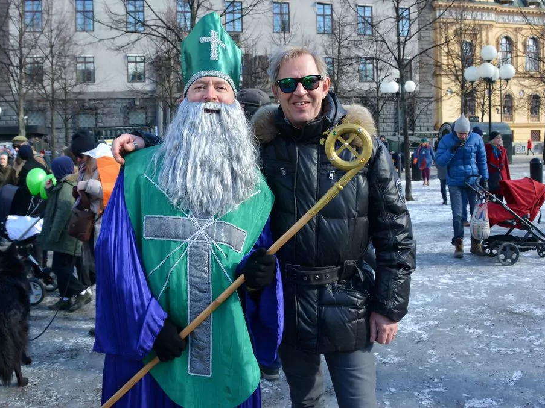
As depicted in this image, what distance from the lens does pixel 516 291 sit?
6054 millimetres

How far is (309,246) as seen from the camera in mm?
2296

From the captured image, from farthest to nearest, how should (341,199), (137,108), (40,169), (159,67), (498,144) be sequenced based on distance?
1. (137,108)
2. (159,67)
3. (498,144)
4. (40,169)
5. (341,199)

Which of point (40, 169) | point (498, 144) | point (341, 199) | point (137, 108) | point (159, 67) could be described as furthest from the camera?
point (137, 108)

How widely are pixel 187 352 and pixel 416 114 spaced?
125 feet

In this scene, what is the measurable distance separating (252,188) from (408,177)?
1259 cm

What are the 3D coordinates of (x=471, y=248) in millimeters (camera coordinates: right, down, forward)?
(2844, 640, 8125)

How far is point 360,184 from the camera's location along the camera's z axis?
233cm

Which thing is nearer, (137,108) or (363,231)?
(363,231)

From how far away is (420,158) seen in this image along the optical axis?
18.8 meters

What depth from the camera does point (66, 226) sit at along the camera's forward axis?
5727 millimetres

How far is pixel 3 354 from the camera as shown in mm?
3912

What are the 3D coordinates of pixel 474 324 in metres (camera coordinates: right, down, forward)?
(1.81, 1.08, 5.07)

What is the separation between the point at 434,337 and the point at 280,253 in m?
2.93

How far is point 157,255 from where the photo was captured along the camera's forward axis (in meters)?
2.18

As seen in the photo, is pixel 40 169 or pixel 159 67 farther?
pixel 159 67

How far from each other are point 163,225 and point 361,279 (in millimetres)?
862

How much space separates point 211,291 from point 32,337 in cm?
366

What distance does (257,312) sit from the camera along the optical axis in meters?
2.26

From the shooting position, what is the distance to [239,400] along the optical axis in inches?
85.4

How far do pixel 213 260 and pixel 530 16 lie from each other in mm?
53970

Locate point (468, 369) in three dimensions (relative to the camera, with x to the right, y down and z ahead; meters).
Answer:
(1.41, 1.20, 4.09)

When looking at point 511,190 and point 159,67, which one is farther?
point 159,67
